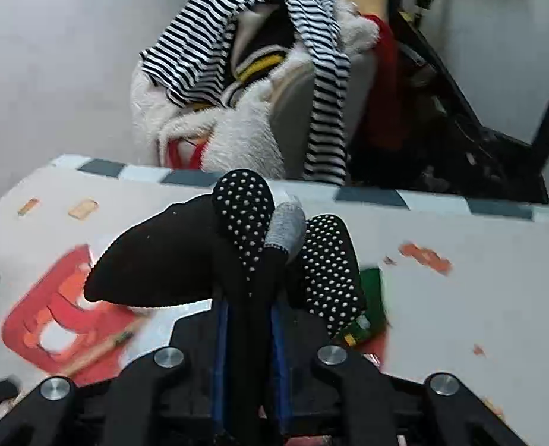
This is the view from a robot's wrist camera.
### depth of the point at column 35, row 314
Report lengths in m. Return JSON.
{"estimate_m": 0.330}

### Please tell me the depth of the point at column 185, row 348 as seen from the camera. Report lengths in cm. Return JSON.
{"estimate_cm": 8.3}

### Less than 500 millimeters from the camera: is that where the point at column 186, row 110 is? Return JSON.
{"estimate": false}

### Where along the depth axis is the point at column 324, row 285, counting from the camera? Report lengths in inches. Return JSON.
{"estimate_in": 5.2}

